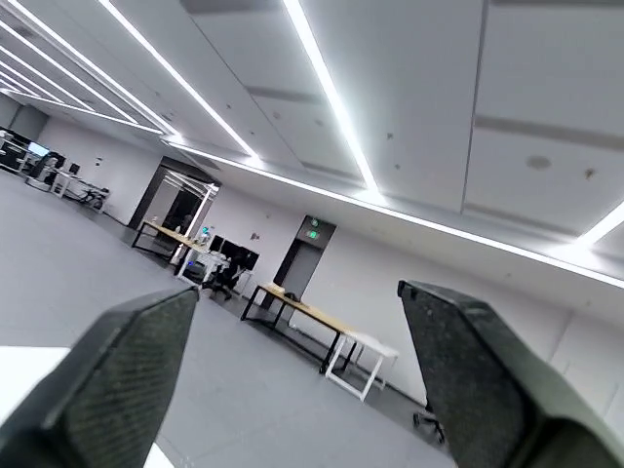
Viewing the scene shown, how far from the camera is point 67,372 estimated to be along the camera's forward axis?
52 millimetres

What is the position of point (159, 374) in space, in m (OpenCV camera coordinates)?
(-0.038, 0.030, 0.075)

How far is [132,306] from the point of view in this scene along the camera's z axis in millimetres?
70

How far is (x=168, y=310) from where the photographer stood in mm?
80

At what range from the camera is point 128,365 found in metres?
0.063

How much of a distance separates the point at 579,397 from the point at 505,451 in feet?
0.057

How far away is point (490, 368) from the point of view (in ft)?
0.198

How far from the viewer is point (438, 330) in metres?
0.076

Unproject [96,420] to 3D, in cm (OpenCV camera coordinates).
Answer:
(-3.9, 3.0, 5.3)

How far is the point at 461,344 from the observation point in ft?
0.222

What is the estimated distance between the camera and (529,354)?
60mm

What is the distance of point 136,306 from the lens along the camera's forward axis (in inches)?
2.76

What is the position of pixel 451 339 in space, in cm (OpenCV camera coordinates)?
(3.4, 2.0, 7.1)
